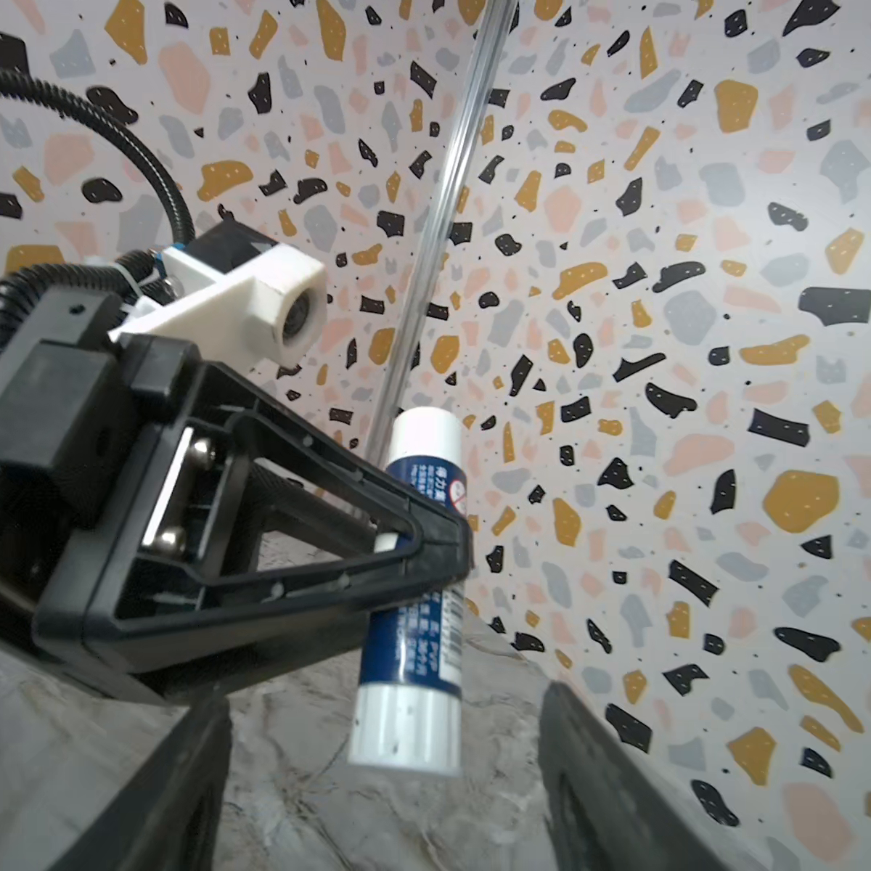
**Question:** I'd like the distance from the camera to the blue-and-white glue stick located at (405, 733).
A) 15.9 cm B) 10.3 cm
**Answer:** B

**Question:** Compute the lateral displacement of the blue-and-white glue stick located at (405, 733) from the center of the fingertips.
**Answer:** 0.5 cm right.

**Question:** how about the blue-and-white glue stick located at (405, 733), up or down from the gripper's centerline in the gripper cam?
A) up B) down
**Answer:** B

